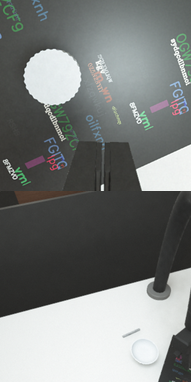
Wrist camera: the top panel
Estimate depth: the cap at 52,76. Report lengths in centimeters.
11.9 cm or so.
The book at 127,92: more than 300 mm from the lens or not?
no
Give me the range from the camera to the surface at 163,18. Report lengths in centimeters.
About 14.8 cm.
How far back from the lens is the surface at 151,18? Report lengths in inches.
Estimated at 5.8 in.
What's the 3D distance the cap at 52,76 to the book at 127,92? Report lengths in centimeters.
It comes to 5.7 cm.
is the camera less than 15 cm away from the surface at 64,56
yes
